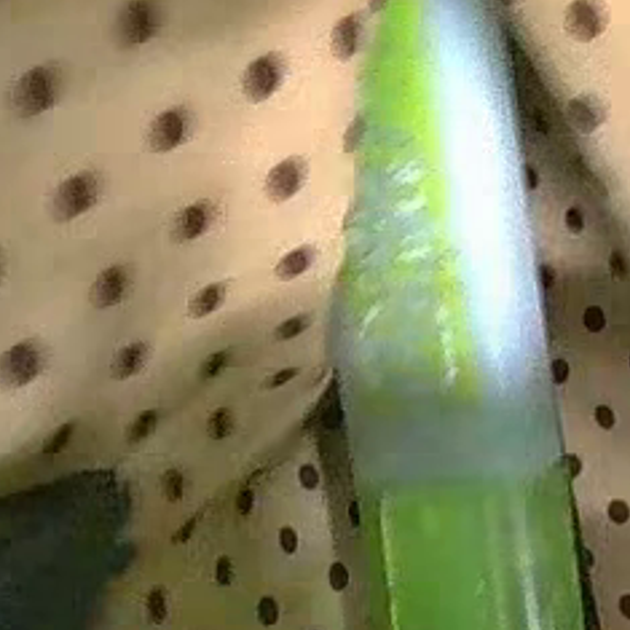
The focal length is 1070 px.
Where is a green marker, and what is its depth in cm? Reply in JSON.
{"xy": [446, 382], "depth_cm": 11.7}
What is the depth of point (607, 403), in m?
0.138
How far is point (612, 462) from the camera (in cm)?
14.2
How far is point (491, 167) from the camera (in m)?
0.109
